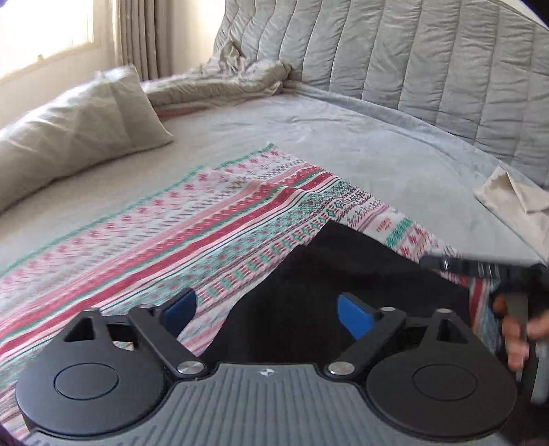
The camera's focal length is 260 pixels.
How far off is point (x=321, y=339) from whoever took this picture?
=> 20.0 centimetres
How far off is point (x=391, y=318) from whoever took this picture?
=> 8.7 centimetres
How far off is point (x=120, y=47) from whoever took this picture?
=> 135.5 centimetres
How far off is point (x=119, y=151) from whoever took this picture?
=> 47.5 centimetres
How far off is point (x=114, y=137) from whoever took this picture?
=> 46.6 centimetres
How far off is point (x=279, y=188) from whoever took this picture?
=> 36.8 centimetres
